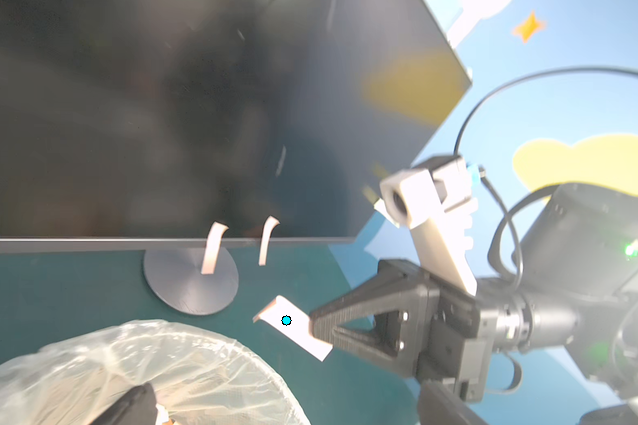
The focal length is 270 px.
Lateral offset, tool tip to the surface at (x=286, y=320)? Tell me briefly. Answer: Estimate: 0.001 meters to the left.
